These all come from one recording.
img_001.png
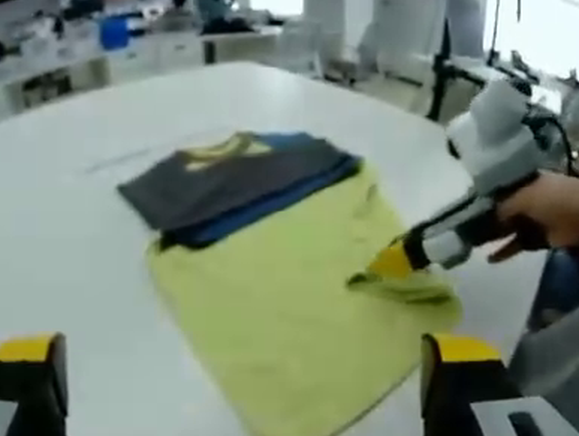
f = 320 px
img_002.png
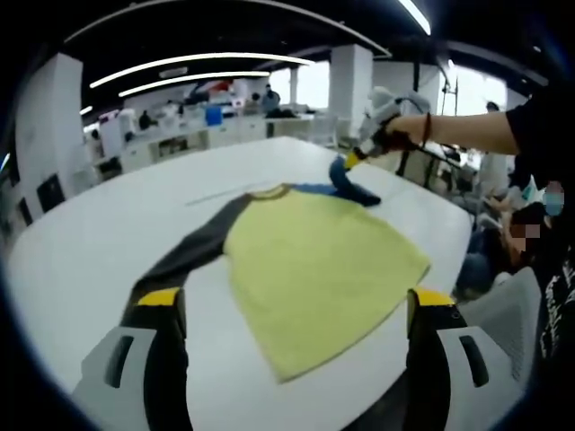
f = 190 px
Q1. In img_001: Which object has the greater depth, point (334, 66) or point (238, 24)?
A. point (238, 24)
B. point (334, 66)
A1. B

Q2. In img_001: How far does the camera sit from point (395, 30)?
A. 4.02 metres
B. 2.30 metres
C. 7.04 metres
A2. A

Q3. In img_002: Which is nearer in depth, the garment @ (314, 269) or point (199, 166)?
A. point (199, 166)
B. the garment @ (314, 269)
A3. B

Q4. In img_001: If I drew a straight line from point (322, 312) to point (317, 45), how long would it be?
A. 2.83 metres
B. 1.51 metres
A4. A

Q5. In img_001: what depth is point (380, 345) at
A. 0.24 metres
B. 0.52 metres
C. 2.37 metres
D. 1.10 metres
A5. A

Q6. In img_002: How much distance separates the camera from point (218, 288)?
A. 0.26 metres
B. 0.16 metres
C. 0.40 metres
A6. A

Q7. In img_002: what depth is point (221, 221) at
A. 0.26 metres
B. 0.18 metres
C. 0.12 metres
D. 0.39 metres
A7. D

